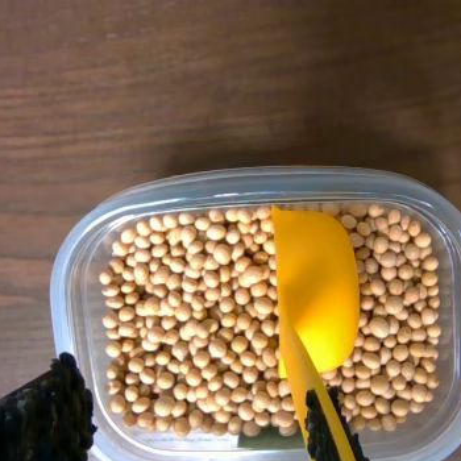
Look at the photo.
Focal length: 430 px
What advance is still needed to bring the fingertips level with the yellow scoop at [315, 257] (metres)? Looks like 0.061 m.
